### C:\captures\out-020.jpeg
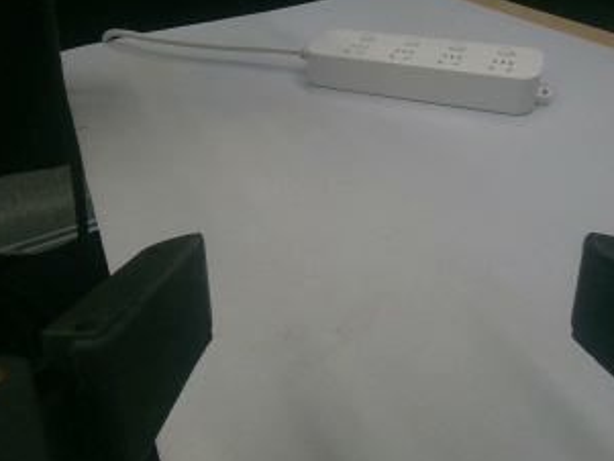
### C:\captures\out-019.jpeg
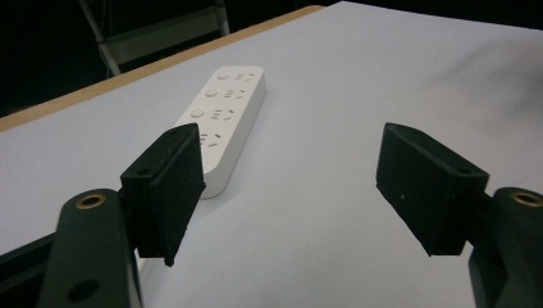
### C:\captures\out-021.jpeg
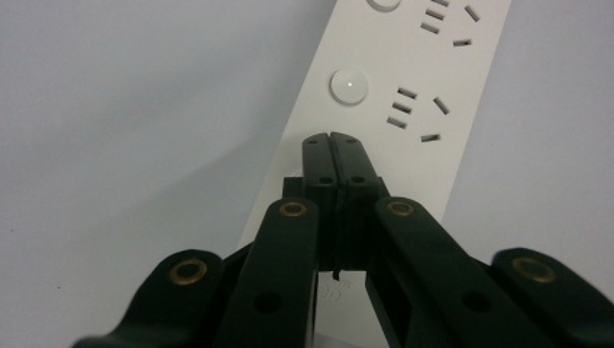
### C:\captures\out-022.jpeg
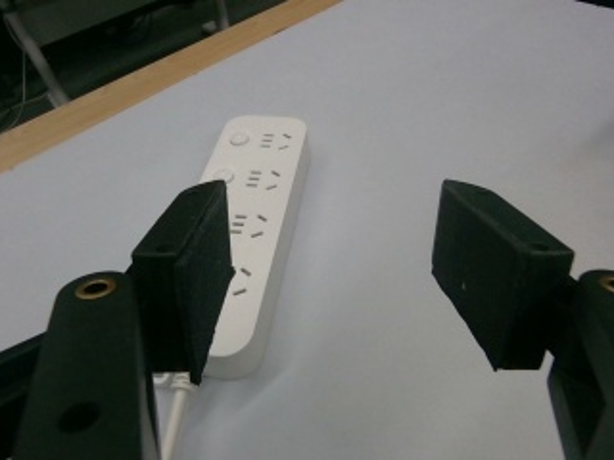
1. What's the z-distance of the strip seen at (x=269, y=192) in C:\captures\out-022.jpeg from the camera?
Approximately 11.4 inches.
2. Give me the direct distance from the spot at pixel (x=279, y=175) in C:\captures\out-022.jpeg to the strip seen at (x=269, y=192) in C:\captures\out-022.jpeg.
Approximately 0.7 inches.
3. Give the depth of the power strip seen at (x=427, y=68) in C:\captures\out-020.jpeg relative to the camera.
Approximately 13.8 inches.
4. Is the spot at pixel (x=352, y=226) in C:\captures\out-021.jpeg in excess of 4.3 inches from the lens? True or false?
False.
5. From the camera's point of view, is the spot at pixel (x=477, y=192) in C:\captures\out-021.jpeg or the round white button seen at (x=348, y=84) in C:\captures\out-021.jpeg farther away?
The spot at pixel (x=477, y=192) in C:\captures\out-021.jpeg.
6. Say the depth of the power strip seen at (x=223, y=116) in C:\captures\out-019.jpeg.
Approximately 11.7 inches.
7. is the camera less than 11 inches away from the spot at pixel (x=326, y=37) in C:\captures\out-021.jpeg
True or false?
True.
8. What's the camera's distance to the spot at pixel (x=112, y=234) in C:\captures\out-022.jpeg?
Approximately 12.5 inches.
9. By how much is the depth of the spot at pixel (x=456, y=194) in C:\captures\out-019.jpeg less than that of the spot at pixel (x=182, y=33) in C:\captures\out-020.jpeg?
18.2 inches.
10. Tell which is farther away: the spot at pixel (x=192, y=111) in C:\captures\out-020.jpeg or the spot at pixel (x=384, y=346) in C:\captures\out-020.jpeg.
The spot at pixel (x=192, y=111) in C:\captures\out-020.jpeg.
